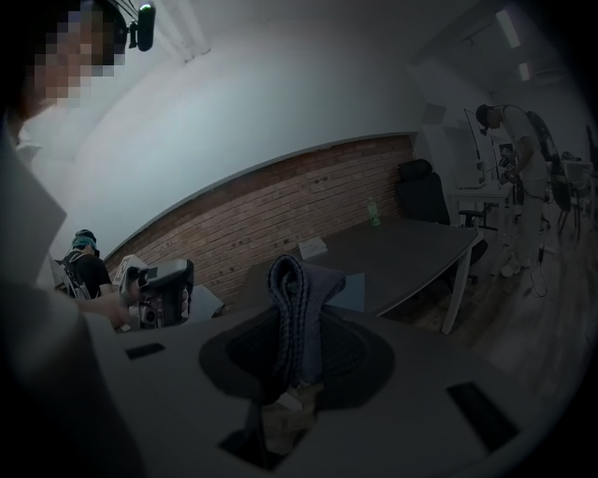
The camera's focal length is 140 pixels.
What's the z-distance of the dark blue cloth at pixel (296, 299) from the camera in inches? 3.8
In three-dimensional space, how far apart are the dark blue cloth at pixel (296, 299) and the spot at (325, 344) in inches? 1.5
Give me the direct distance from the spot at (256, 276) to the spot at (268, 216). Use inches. 17.6
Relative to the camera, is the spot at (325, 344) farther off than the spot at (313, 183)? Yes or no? No.
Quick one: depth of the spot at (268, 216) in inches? 41.1
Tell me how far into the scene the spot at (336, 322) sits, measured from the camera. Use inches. 2.9
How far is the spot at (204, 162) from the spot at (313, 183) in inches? 31.4
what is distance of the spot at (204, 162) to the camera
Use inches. 30.4
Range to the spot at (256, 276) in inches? 33.7
